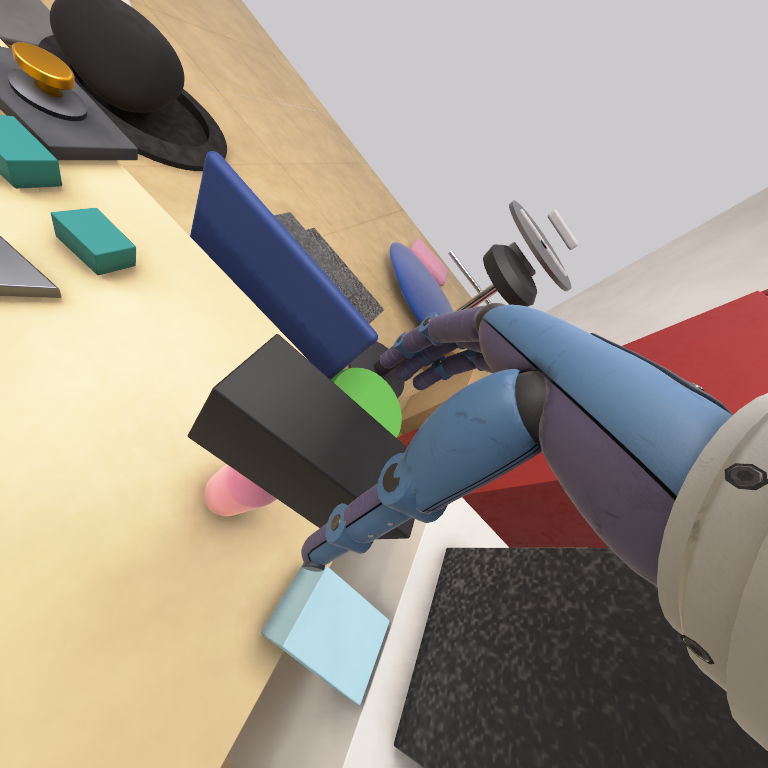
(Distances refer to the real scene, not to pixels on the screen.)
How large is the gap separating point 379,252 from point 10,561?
259.3cm

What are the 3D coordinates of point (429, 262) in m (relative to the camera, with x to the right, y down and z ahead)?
(0.459, -1.225, 2.838)

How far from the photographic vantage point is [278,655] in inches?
14.75

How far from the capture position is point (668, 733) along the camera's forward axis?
0.735 ft

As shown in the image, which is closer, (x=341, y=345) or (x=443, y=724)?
(x=443, y=724)

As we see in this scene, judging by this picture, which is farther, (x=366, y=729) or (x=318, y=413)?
(x=366, y=729)

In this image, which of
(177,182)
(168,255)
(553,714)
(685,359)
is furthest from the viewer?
(177,182)

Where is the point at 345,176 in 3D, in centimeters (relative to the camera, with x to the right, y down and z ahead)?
(-36.1, -194.7, 264.1)

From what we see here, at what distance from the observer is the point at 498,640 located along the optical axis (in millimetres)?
353

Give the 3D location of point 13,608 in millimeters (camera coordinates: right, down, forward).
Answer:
(-352, 213, 268)

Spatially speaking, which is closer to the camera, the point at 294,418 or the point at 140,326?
the point at 294,418

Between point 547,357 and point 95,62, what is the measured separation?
2159 millimetres

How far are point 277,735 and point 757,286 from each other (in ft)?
8.091

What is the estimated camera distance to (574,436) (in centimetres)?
6.5

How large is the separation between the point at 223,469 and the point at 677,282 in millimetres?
2743

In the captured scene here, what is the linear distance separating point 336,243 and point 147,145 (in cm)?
110.3

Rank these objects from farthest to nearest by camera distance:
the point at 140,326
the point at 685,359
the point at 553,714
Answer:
the point at 685,359 → the point at 140,326 → the point at 553,714

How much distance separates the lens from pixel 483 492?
84.9cm

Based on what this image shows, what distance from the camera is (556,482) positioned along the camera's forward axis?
2.317 ft

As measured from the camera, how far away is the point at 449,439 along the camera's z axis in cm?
8.8

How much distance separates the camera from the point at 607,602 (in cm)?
30.9

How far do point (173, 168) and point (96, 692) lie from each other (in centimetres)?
206.0

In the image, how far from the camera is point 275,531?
0.430m
